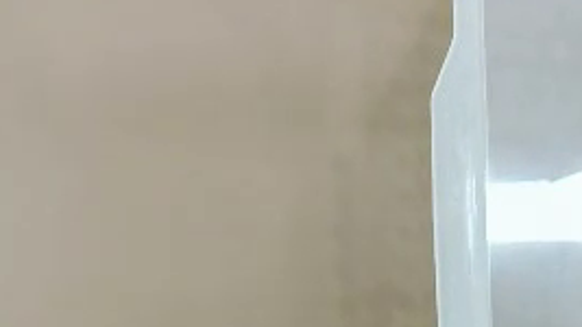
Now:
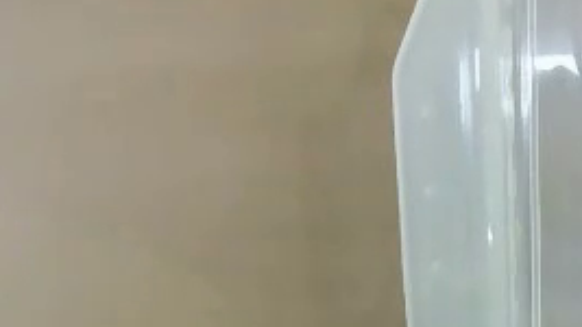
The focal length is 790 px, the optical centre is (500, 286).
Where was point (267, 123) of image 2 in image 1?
[311, 160]
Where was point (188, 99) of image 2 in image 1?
[258, 143]
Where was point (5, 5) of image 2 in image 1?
[124, 71]
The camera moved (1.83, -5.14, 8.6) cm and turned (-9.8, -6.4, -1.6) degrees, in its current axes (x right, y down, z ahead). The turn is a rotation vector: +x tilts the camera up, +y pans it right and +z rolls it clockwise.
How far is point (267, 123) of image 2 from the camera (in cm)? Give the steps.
Match in image 1: (311, 160)
Lens distortion: too large to triangulate
Estimated depth ≈ 16.7 cm
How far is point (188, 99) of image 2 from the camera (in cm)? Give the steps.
Match in image 1: (258, 143)
Lens distortion: too large to triangulate
Estimated depth ≈ 16.4 cm
